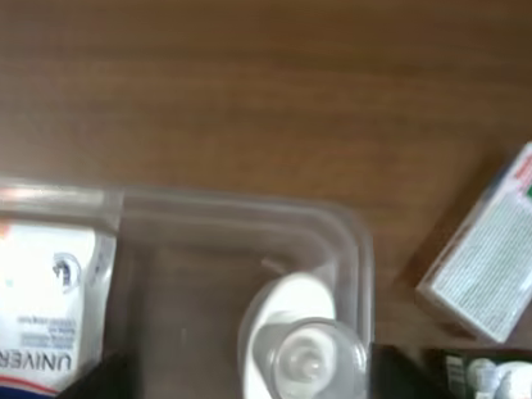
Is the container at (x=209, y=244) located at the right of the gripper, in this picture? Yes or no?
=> no
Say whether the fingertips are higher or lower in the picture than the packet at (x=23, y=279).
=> lower
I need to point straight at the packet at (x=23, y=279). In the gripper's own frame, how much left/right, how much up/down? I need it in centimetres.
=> left 12.4 cm; down 4.9 cm
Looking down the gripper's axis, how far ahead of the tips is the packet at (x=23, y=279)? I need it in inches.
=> approximately 4.1 in
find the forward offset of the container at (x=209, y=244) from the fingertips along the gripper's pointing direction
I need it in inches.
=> approximately 6.4 in
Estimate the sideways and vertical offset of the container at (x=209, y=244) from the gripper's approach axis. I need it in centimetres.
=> left 3.8 cm; down 6.2 cm
